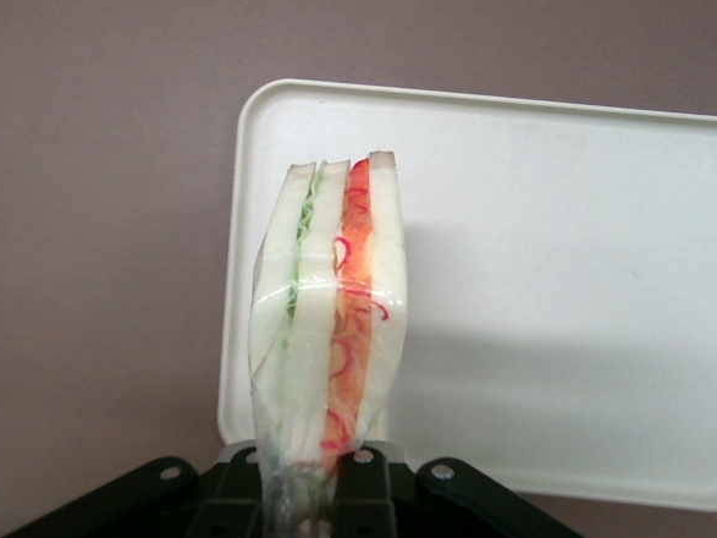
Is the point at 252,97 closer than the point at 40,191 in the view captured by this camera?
Yes

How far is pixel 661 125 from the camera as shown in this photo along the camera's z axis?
0.32 metres

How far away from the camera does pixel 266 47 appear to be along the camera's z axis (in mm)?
322

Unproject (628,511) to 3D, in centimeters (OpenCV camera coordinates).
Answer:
(19.4, 17.4, 33.8)

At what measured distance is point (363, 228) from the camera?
167mm

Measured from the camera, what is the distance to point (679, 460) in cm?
33.3

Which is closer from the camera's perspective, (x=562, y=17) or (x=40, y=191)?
(x=562, y=17)

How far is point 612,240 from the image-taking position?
0.32m

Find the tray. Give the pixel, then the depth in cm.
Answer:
(551, 274), 32.6 cm

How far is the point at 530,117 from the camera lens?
319 millimetres

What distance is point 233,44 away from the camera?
32.3cm

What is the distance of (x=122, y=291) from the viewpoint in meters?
0.34

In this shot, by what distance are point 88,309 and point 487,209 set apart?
29.3 cm

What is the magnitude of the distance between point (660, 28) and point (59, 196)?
42.8 centimetres

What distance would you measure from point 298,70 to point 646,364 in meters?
0.32

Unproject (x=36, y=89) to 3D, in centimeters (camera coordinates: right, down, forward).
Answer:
(-22.6, -12.6, 33.0)

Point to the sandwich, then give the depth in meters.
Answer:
(327, 311), 0.140 meters

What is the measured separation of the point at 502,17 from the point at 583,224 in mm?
149
